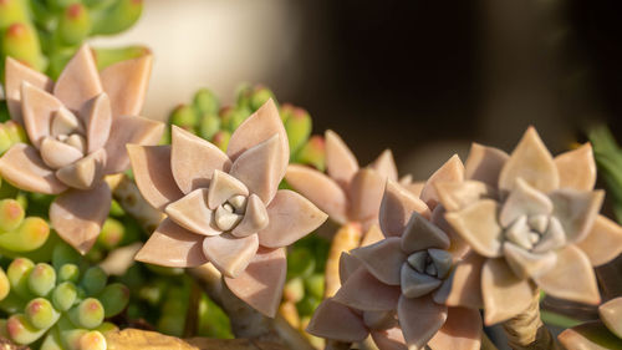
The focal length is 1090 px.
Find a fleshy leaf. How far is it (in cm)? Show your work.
Position in the image: (260, 135)
Edge pixels: (243, 122), (289, 157)
Size in pixels = √((289 - 243)² + (157 - 122)²) = 58 px
Real size ≈ 1.9 cm
Distance from the camera = focal length × real size / size in pixels = 1090 × 1.9 / 58 = 35.7 cm
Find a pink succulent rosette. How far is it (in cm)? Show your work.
Position in the image: (225, 207)
Edge pixels: (173, 127), (283, 284)
Size in pixels = √((283 - 173)² + (284 - 127)²) = 192 px
Real size ≈ 6.1 cm
Distance from the camera = focal length × real size / size in pixels = 1090 × 6.1 / 192 = 34.6 cm
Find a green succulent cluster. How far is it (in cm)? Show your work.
Position in the image: (238, 112)
Edge pixels: (177, 107), (321, 137)
Size in pixels = √((321 - 177)² + (137 - 107)²) = 147 px
Real size ≈ 6.9 cm
Distance from the camera = focal length × real size / size in pixels = 1090 × 6.9 / 147 = 51.2 cm
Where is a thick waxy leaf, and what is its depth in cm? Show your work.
Position in the image: (173, 247)
Edge pixels: (143, 245), (202, 248)
Size in pixels = √((202 - 143)² + (248 - 245)²) = 59 px
Real size ≈ 1.9 cm
Distance from the camera = focal length × real size / size in pixels = 1090 × 1.9 / 59 = 35.1 cm
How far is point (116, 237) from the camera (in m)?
0.44
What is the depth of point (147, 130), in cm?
38.0
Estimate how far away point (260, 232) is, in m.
0.35
